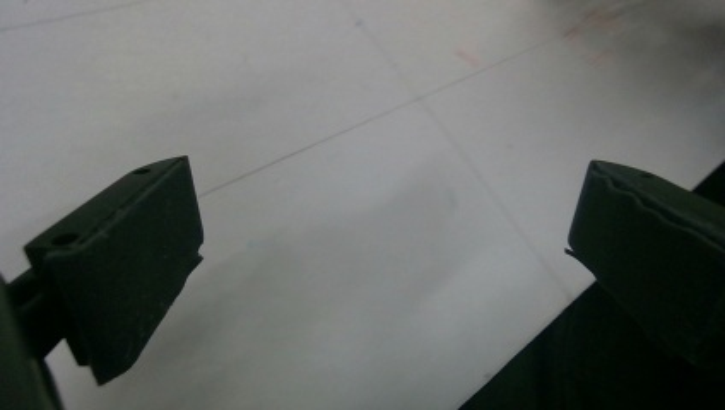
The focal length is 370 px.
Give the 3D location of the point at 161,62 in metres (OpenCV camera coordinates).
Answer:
(-0.080, -0.057, 0.146)

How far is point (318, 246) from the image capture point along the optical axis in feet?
0.440

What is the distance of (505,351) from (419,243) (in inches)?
1.96

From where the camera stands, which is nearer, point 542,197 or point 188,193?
point 188,193

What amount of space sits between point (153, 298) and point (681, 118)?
0.274m

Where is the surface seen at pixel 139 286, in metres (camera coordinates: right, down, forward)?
(-0.039, 0.014, 0.065)

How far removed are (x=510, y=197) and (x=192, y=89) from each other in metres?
0.139

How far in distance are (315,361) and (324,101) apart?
0.102m

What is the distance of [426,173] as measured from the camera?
0.515 feet

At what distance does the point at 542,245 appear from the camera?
0.157 m

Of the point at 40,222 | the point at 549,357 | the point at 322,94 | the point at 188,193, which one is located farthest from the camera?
the point at 322,94

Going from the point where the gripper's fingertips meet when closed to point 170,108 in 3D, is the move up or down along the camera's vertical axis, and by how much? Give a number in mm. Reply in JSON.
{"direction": "up", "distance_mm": 32}

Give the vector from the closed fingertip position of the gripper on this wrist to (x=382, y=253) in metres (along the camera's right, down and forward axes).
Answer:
(0.003, 0.023, 0.031)

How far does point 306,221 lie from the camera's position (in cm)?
13.7

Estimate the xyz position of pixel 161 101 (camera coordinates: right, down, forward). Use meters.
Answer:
(-0.076, -0.039, 0.140)

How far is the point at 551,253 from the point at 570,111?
84 millimetres

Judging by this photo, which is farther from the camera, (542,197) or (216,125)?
(542,197)

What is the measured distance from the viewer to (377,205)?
0.146 metres

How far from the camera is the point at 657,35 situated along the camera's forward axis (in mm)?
241

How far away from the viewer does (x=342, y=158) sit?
150 mm

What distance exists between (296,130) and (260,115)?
0.015 meters

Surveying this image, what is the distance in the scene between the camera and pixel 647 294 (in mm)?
66

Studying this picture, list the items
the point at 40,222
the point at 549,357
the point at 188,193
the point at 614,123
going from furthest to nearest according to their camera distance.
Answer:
1. the point at 614,123
2. the point at 549,357
3. the point at 40,222
4. the point at 188,193

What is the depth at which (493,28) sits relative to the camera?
0.667 feet

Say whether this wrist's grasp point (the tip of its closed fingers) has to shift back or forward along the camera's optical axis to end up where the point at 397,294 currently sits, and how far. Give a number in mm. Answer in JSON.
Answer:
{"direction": "forward", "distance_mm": 26}

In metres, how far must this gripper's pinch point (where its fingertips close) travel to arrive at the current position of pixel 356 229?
0.036

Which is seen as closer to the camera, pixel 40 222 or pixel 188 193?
pixel 188 193
